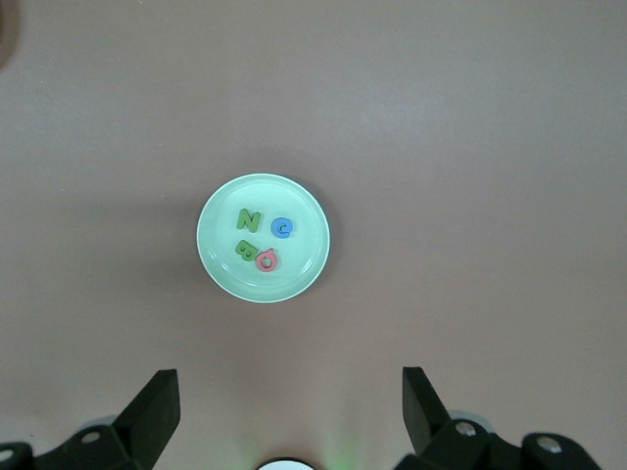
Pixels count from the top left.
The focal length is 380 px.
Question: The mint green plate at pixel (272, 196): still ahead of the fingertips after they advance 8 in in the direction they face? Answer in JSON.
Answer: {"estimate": true}

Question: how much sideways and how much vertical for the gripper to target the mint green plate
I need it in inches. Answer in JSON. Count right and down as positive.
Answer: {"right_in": -2.0, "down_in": -2.8}

